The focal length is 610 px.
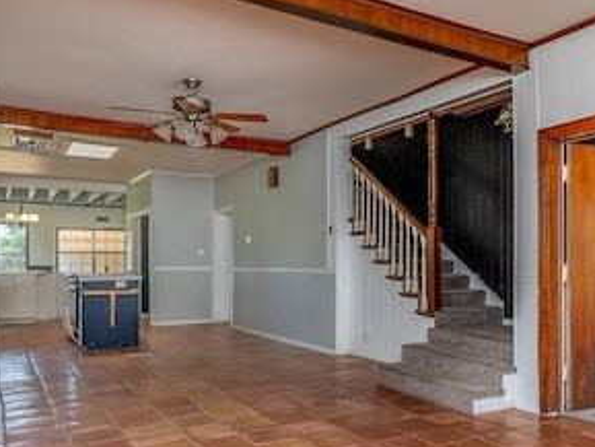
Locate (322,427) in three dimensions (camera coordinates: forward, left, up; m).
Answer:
(4.09, -0.18, -1.36)

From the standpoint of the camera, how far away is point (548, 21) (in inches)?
156

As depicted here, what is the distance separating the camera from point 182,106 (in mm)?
5972

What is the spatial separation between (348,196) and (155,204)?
15.8ft

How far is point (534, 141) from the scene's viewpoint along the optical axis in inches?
171

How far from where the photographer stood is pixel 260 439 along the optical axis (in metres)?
3.88

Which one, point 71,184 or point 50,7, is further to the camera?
point 71,184

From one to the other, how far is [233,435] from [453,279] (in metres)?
3.18

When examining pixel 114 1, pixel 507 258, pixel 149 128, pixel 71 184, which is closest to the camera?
pixel 114 1

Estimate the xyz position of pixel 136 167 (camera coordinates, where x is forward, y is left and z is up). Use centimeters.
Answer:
(1114, 260, 93)

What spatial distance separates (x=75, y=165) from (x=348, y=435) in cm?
846

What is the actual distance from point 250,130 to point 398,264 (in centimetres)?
280

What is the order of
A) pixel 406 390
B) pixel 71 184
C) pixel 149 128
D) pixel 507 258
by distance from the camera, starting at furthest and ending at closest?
pixel 71 184 → pixel 149 128 → pixel 507 258 → pixel 406 390

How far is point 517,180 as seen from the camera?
4512 millimetres

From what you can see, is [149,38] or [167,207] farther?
[167,207]

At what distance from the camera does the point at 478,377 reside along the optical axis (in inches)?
181

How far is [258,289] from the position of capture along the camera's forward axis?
9420 mm

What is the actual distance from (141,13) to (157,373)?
137 inches

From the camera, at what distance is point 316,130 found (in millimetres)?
7787

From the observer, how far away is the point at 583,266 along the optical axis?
424cm

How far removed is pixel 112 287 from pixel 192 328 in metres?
2.77

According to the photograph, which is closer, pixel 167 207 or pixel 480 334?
pixel 480 334

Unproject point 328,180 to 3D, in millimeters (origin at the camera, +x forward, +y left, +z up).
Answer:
(7504, -417, 520)
